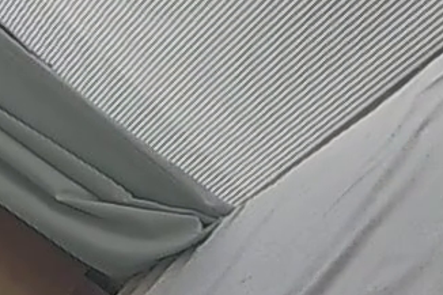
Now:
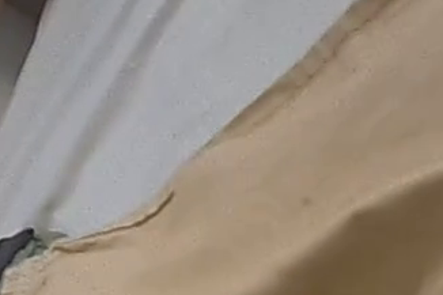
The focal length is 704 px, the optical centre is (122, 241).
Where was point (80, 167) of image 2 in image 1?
out of view
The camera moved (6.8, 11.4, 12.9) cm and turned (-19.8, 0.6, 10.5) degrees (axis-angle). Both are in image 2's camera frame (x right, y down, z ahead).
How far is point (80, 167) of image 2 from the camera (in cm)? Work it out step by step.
Match in image 1: out of view, so can't triangulate
Depth by eye ≈ 60.7 cm
